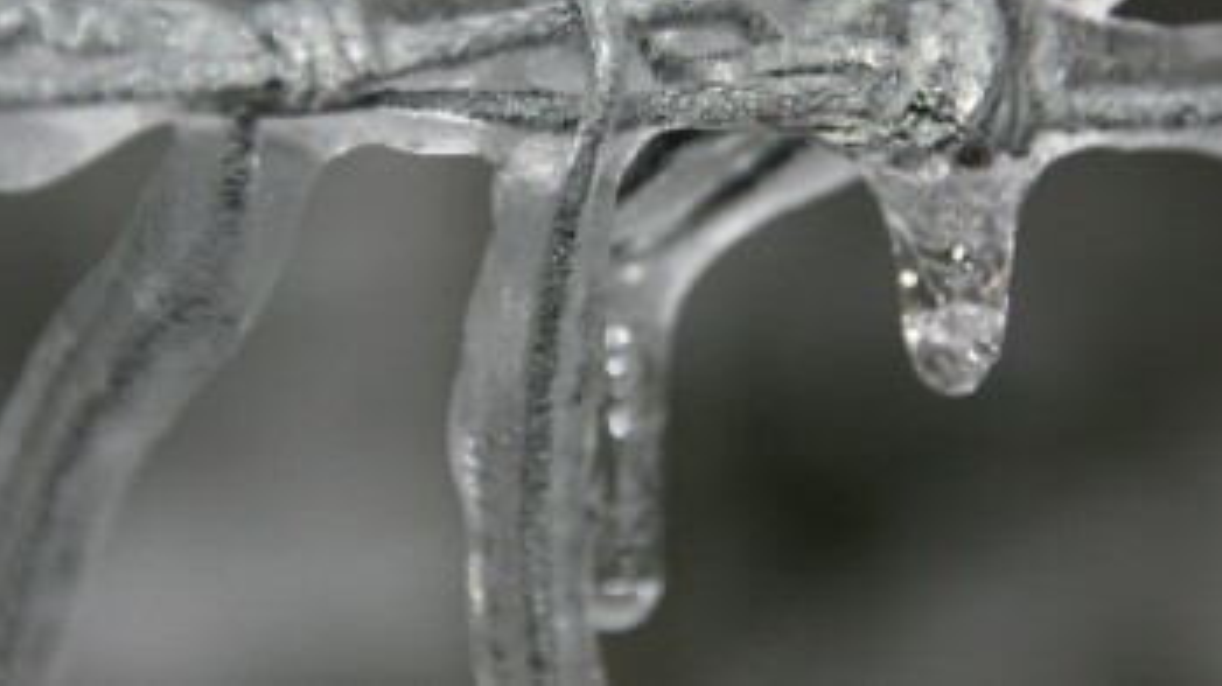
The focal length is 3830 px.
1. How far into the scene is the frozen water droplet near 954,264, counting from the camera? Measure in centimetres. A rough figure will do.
It's 24 centimetres away.
